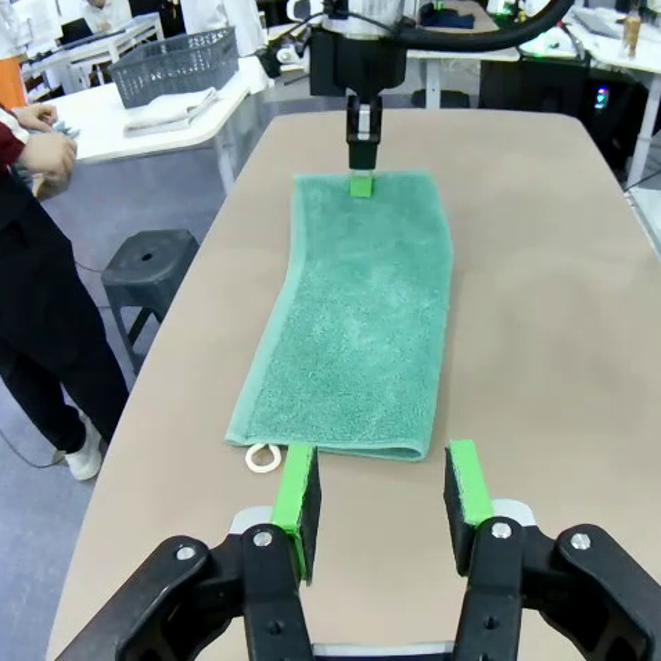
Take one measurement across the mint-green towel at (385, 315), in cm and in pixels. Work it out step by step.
Physical span: about 18.4 cm
Opposite edges: (277, 301), (445, 324)
Span in pixels = sqrt((445 - 277)^2 + (324 - 301)^2) = 170 px
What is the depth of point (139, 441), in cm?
43.2
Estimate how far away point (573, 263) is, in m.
0.572
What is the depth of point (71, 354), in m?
0.906
